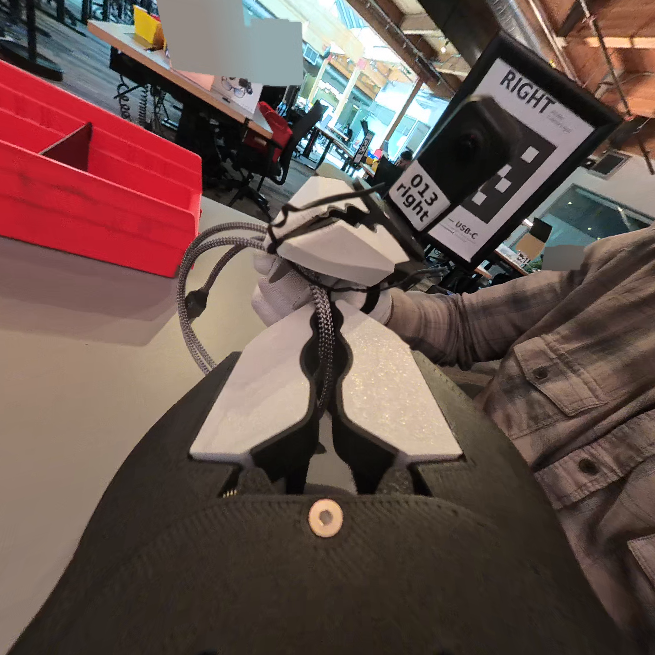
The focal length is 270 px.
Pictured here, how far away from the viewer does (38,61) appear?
7.572 feet

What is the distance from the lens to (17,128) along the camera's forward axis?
0.355m

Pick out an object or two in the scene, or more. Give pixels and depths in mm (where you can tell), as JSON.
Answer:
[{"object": "red bin", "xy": [92, 198], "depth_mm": 270}, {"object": "grey braided cable", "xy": [183, 287]}]

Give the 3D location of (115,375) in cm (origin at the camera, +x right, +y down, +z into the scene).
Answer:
(-18.8, 4.3, 24.4)

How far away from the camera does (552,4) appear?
10.451 ft

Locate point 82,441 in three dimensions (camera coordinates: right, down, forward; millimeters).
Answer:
(-179, 83, 201)

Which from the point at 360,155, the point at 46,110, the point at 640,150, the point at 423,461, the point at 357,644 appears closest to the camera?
the point at 357,644

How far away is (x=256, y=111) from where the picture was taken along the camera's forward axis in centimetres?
174.1

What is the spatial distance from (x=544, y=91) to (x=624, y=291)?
386 millimetres

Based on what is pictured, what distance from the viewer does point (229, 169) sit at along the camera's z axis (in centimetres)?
283.5

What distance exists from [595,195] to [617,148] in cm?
67.3

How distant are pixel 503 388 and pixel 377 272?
314 millimetres

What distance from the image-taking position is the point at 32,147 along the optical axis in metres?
0.371

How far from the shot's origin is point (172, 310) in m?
0.327

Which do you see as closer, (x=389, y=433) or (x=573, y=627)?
(x=573, y=627)

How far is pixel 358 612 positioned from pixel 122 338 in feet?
1.023

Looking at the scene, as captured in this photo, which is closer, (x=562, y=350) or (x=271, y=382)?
(x=271, y=382)

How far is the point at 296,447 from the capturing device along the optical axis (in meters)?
0.069
